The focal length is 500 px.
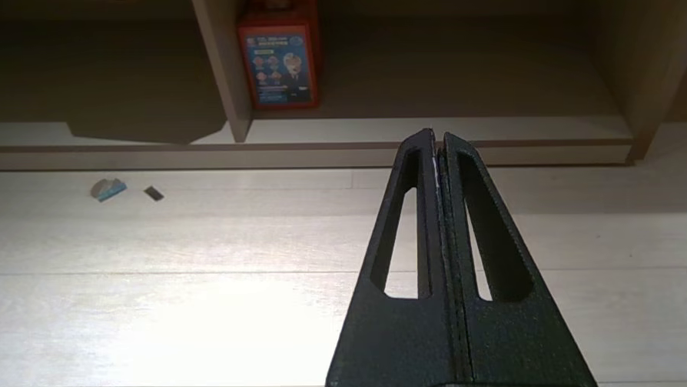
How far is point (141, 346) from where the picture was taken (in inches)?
32.27

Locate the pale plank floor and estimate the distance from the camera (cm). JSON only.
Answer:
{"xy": [131, 288], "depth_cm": 89.3}

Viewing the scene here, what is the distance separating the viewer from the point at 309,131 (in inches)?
40.10

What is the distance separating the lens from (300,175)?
104.4 centimetres

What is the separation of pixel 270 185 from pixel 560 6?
88.7 cm

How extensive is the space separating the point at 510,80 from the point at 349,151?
407 millimetres

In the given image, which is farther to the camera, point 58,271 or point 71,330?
point 58,271

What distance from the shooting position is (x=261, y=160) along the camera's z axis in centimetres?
104.1

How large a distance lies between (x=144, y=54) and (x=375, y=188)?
68.5 centimetres

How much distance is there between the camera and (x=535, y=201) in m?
0.946

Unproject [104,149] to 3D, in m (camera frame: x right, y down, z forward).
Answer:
(-0.474, -0.090, 1.042)

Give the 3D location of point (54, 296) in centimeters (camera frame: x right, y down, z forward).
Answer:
(-48.3, 17.2, 89.6)

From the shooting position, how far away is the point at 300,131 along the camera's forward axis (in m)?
1.021

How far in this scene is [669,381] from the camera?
701mm

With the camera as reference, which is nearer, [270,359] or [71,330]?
[270,359]

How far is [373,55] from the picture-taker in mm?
1181

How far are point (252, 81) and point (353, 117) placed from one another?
0.711 ft

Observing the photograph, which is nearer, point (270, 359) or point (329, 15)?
point (270, 359)
